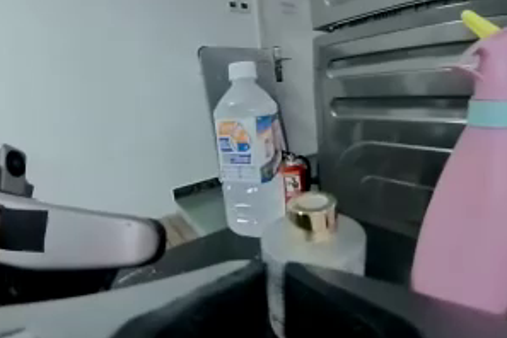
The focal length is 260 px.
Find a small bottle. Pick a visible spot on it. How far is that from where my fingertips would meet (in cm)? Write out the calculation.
Where the fingertips would meet: at (259, 254), depth ≈ 10.7 cm
Small bottle: at (246, 113), depth ≈ 26.4 cm
Forward = object depth - fingertip depth = 26.4 - 10.7 = 15.7 cm
Right of the fingertips ≈ -2.2 cm
Down from the fingertips ≈ -7.3 cm
Distance = √(forward² + right² + down²) = √(15.7² + (-2.2)² + (-7.3)²) = 17.5 cm
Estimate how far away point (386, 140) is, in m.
0.530
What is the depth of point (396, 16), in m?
0.457
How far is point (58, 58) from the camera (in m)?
1.314
